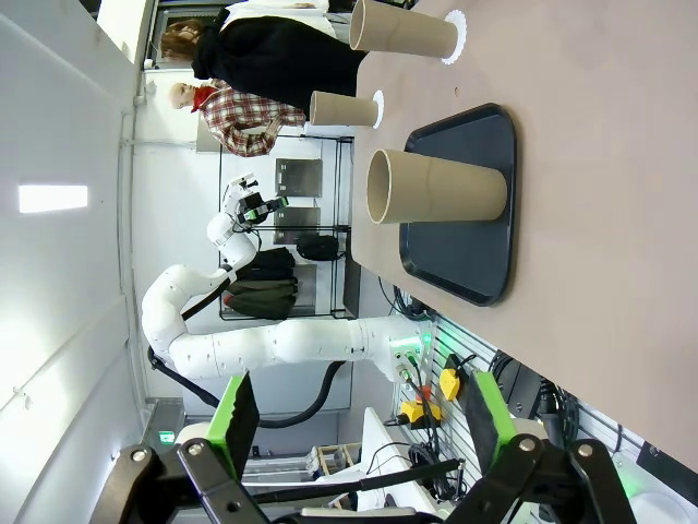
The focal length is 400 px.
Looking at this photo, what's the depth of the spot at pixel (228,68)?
1.703m
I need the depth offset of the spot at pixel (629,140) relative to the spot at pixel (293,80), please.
-1.450m
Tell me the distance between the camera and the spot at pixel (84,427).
2.594m
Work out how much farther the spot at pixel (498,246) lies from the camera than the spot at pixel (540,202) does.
0.077m
